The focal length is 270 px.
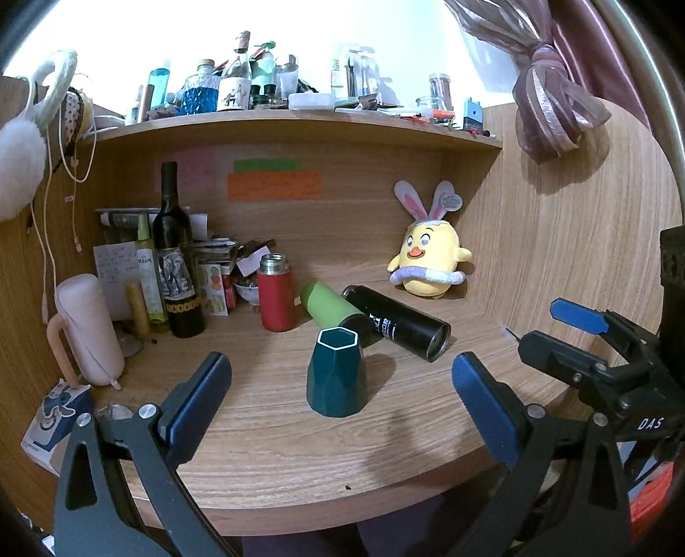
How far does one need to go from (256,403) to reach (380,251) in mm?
481

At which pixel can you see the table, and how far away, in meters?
(298, 453), 0.222 meters

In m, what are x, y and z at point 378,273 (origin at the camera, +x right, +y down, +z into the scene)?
(0.090, -0.013, 0.672)

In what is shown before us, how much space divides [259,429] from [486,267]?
51.4 centimetres

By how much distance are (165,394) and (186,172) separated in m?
0.439

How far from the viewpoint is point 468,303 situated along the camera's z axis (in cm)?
56.7

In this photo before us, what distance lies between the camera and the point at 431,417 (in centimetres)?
26.9

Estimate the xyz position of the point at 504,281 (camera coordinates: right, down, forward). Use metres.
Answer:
(0.323, 0.006, 0.462)

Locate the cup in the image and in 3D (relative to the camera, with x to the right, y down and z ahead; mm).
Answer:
(336,373), at (-6, 97, 259)

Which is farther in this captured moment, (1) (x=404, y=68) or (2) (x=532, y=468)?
(1) (x=404, y=68)

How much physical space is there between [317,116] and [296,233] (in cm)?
30.3

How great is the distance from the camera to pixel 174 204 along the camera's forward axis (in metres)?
0.345

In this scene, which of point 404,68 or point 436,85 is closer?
point 436,85

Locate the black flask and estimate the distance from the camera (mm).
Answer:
(396, 321), 394 mm

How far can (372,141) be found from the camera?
51.4 cm

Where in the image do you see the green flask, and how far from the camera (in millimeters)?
(334,307), 410 millimeters

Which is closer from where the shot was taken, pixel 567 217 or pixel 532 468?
pixel 532 468

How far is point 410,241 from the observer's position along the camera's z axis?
58.6cm

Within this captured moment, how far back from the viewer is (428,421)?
0.858 ft

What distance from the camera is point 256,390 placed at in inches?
12.04

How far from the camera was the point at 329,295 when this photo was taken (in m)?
0.448

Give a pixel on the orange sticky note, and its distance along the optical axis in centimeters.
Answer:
[275,185], 53.7 centimeters
